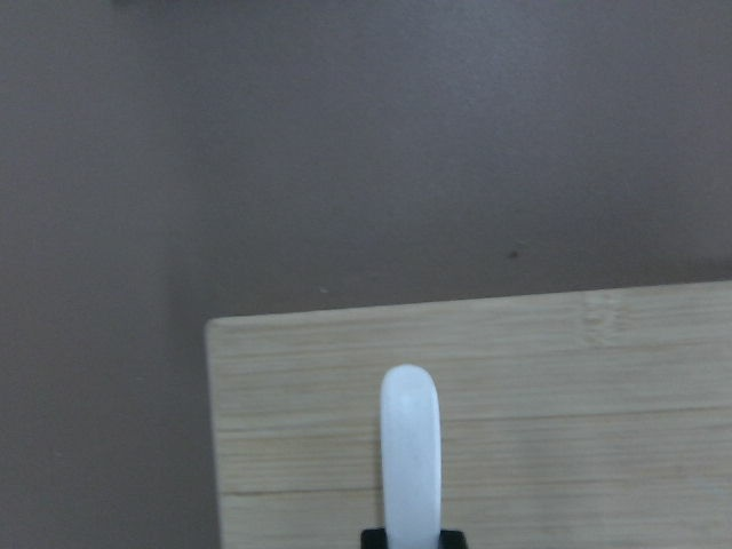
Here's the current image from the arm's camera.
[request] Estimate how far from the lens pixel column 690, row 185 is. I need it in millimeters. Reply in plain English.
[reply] It's roughly 201 mm from the lens.
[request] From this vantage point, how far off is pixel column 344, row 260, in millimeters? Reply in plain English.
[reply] That's 214 mm.
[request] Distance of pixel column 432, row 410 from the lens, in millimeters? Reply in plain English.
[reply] 154 mm or so.
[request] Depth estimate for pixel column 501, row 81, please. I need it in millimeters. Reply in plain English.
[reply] It's 210 mm away.
